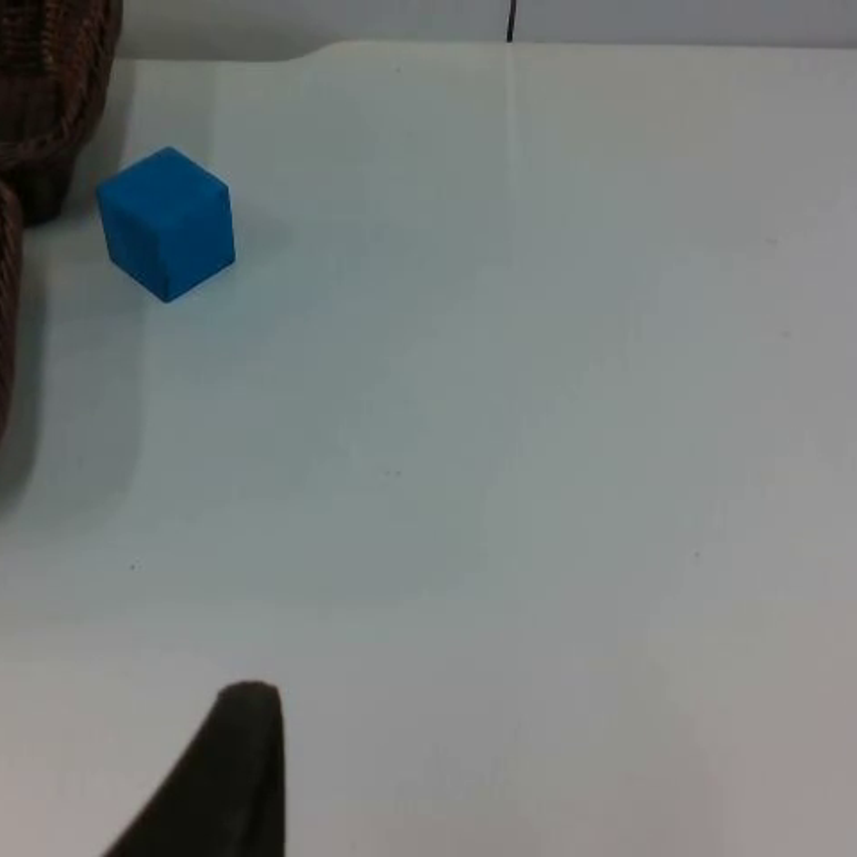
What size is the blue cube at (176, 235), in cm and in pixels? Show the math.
Actual size ≈ 6.9 cm
Edges: (134, 162), (203, 281)
Size in pixels = sqrt((203 - 134)^2 + (281 - 162)^2) = 138 px
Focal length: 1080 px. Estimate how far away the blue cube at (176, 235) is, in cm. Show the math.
Distance = focal length * actual size / size in pixels = 1080 * 6.9 / 138 = 54.0 cm
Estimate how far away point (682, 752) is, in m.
0.407
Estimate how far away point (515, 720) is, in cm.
41.6
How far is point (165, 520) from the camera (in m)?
0.479
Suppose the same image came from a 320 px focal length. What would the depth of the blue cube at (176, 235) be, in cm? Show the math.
Distance = focal length * actual size / size in pixels = 320 * 6.9 / 138 = 16.0 cm
